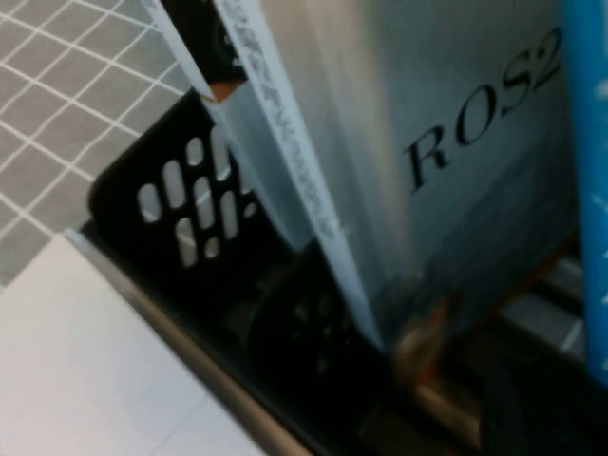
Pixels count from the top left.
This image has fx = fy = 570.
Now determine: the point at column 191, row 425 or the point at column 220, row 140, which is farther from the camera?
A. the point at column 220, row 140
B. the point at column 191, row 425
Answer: A
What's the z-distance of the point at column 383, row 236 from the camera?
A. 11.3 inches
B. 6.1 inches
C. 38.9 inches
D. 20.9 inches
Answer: B
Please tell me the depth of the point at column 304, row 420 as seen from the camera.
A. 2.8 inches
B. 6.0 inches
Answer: B
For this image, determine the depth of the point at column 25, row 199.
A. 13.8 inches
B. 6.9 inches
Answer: A
